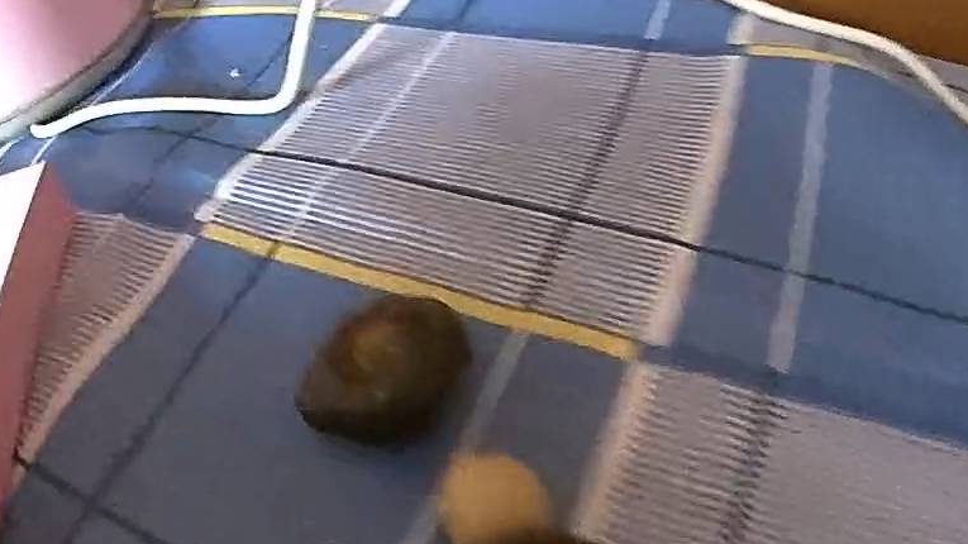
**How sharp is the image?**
Somewhat blurry and soft.

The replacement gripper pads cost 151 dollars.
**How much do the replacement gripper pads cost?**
The replacement gripper pads cost 151 dollars.

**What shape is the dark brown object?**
It is a rounded, slightly uneven lump.

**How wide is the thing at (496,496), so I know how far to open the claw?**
2.5 cm

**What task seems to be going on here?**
The camera seems to be moving over a cloth-covered surface, perhaps to pick up one of the items lying on it.

